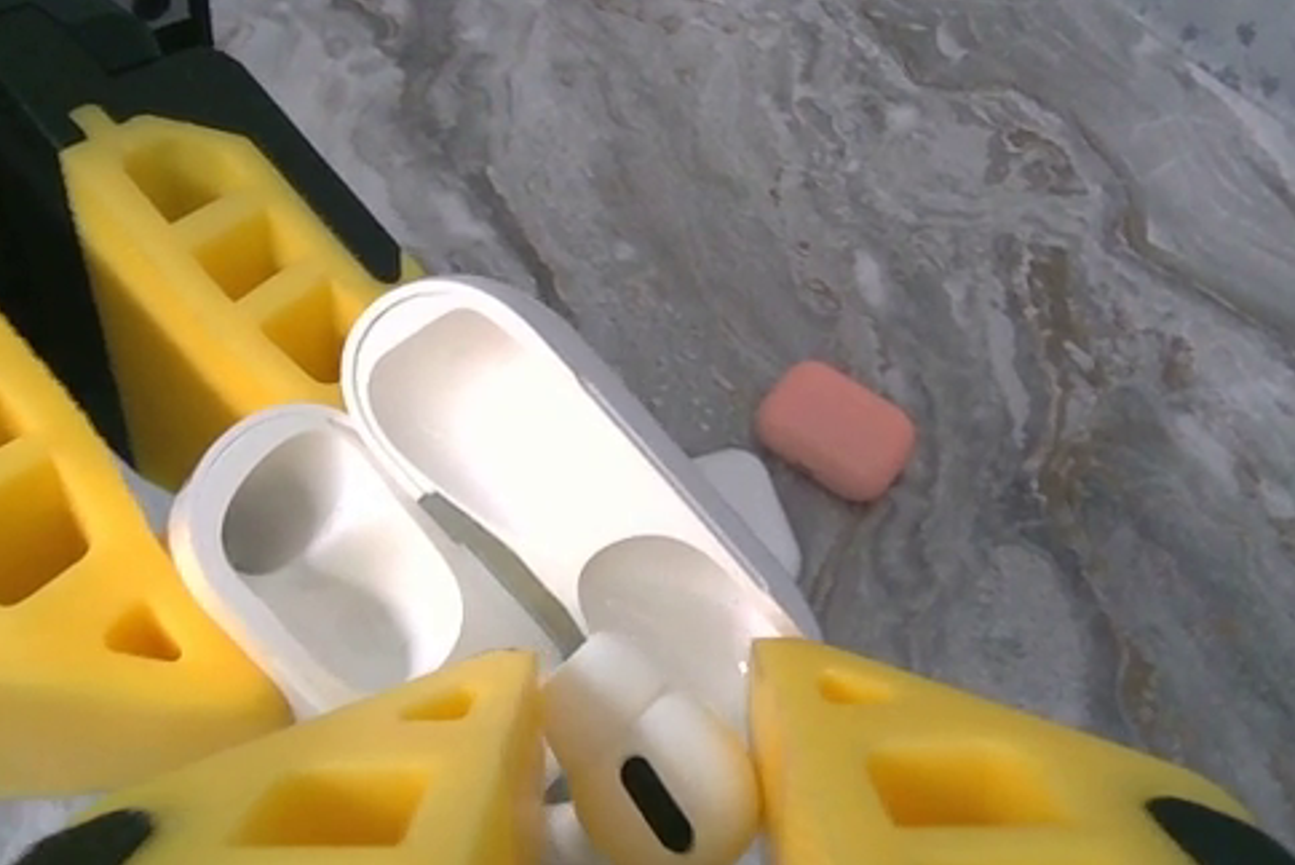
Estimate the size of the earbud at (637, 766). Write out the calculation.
Actual size ≈ 2.1 cm
Edges: (551, 680), (735, 864)
Apparent size = sqrt((735 - 551)^2 + (864 - 680)^2) = 260 px
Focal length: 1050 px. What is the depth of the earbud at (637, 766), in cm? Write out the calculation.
Depth = focal length * actual size / apparent size = 1050 * 2.1 / 260 = 8.5 cm
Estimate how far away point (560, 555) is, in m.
0.10
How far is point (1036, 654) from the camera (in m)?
0.38
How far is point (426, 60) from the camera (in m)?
0.57
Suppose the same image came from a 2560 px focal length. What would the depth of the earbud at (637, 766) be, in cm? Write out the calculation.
Depth = focal length * actual size / apparent size = 2560 * 2.1 / 260 = 20.7 cm
